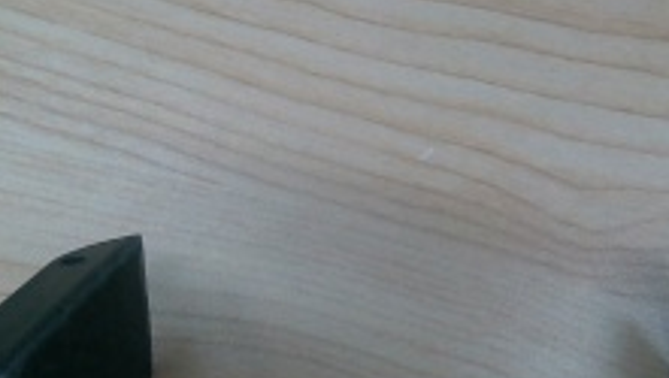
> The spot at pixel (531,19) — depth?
About 14 centimetres
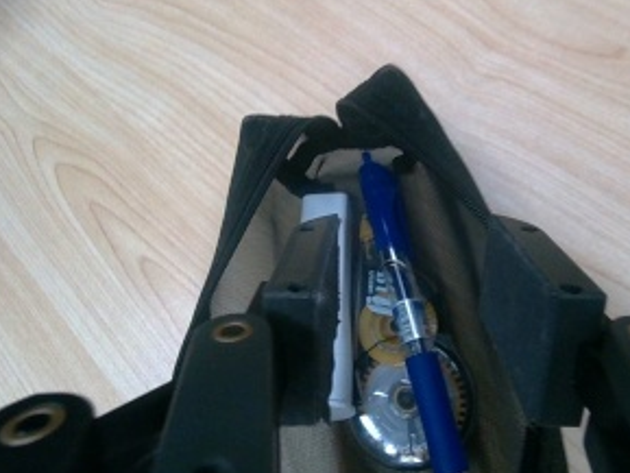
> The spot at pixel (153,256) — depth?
About 24 centimetres
